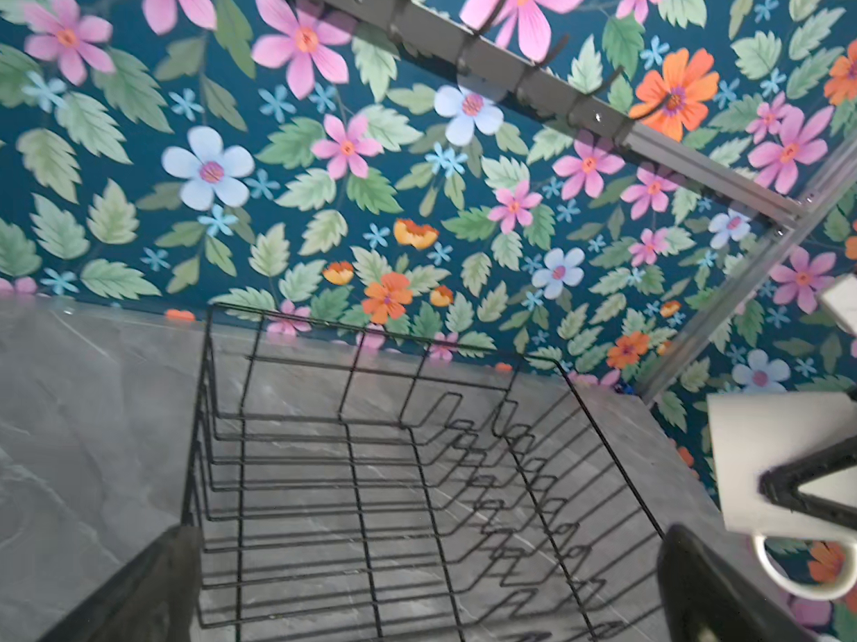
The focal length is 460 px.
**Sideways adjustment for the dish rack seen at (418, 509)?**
Close to 0.9 centimetres left.

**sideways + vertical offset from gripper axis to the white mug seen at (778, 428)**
In the gripper's own frame, pointing the fingers straight at the white mug seen at (778, 428) calls for a shift of 21.4 centimetres right and 11.0 centimetres down.

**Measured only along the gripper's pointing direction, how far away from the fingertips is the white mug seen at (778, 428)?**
That'd be 15.2 centimetres.

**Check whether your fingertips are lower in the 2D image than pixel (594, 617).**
No.

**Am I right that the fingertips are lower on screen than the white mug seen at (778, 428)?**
Yes.

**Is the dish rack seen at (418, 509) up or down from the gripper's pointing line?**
To aim directly at the dish rack seen at (418, 509), the end effector must shift, in its own frame, down.

